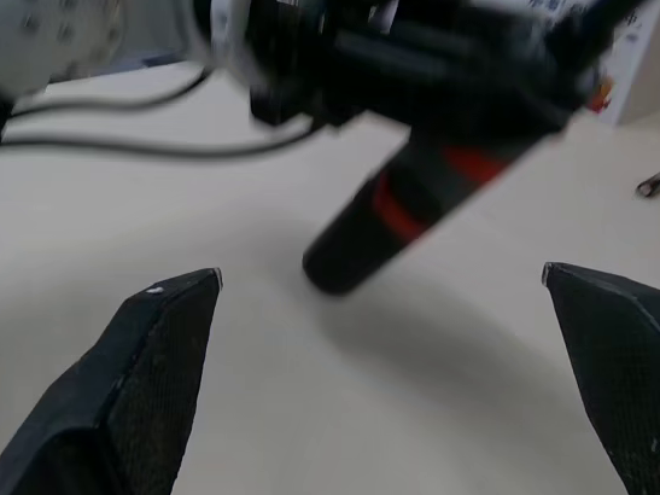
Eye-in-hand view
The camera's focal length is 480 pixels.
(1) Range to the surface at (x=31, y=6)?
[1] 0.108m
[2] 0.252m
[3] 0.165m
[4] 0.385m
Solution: [3] 0.165m
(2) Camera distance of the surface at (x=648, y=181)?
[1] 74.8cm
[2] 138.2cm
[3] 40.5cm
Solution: [3] 40.5cm
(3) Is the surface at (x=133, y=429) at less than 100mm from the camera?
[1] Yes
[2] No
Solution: [1] Yes
